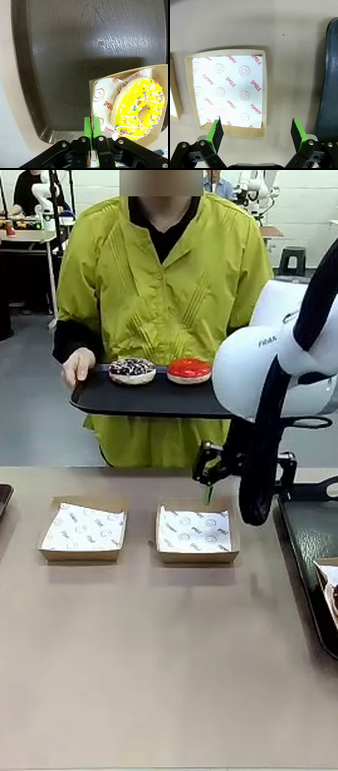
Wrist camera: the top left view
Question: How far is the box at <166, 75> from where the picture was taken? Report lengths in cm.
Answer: Maybe 16.2 cm.

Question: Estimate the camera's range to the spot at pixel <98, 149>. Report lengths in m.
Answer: That's 0.085 m.

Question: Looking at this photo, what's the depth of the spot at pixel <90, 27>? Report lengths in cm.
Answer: Its depth is about 19.3 cm.

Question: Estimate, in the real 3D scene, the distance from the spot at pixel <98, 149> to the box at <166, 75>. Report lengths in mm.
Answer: About 150 mm, straight-line.

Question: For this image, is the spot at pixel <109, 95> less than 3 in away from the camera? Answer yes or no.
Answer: No.

